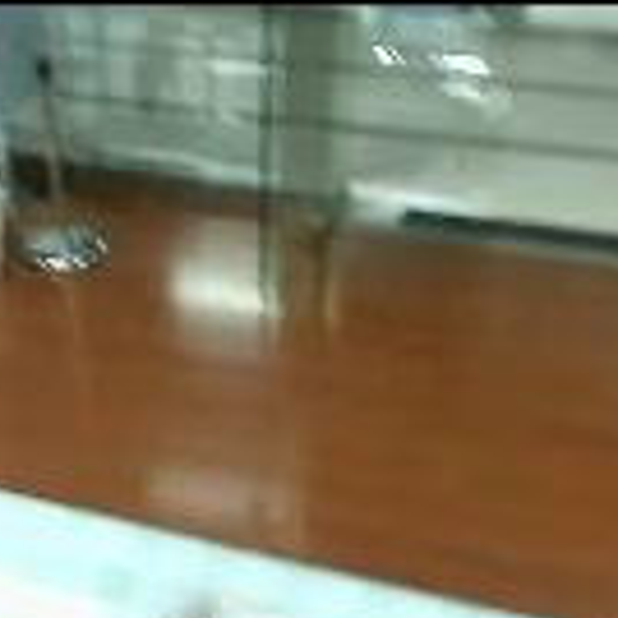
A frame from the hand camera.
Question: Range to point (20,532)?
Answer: about 99.6cm

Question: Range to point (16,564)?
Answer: about 95.9cm

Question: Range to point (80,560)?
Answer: about 96.6cm

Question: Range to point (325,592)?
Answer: about 93.1cm

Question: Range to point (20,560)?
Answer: about 96.4cm

